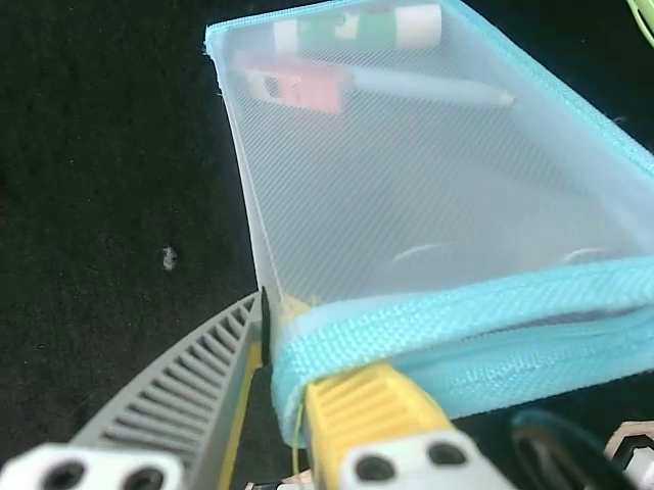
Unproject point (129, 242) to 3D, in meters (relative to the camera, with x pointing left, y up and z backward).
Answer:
(0.108, -0.002, -0.271)

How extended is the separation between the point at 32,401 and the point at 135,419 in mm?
246

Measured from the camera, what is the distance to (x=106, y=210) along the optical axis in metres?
0.270

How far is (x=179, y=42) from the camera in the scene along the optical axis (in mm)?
261

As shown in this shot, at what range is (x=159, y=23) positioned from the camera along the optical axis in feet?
0.854

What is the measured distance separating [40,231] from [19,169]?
0.120 feet

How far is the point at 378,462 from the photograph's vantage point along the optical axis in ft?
0.249

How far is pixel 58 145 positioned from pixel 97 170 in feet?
0.085

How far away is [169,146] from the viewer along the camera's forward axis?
0.266 meters

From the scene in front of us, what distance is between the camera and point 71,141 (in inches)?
10.48

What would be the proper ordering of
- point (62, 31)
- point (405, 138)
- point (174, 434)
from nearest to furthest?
point (174, 434) < point (405, 138) < point (62, 31)

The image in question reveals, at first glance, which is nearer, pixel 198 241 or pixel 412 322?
pixel 412 322

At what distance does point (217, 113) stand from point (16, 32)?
12.1 centimetres

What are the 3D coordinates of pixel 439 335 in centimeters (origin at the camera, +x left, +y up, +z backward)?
(-2.8, -2.1, -10.4)

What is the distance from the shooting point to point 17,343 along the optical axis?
27.6cm

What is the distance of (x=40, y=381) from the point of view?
10.96 inches

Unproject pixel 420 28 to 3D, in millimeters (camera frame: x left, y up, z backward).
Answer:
(-53, 107, -236)

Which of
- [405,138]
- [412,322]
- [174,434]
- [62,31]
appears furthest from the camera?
[62,31]

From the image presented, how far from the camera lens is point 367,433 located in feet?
0.283

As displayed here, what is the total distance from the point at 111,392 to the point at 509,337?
244mm

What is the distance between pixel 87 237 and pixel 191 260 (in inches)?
2.42

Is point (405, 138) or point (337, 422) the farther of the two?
point (405, 138)
